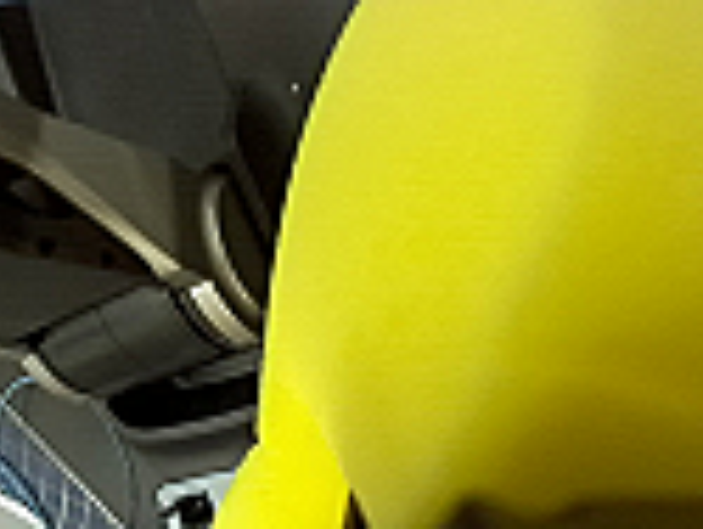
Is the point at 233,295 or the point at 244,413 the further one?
the point at 244,413

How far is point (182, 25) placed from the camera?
389 mm

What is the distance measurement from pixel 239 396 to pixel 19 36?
377 mm

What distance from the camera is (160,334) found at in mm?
283

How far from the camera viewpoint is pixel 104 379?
1.024ft

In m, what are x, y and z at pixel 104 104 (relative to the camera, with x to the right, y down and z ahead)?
(-0.217, -0.141, 0.417)

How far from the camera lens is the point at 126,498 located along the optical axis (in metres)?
0.43

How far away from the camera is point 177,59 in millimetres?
393

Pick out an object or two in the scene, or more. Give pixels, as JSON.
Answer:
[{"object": "yellow sponge", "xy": [565, 256]}]

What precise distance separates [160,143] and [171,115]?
0.03 meters

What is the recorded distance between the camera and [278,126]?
331 millimetres

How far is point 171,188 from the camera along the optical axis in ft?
0.88

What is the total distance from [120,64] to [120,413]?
29.5 centimetres

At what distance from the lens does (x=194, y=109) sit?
1.287 ft

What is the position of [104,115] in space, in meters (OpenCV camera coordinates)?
(-0.217, -0.131, 0.417)

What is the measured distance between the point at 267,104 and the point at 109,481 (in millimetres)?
364
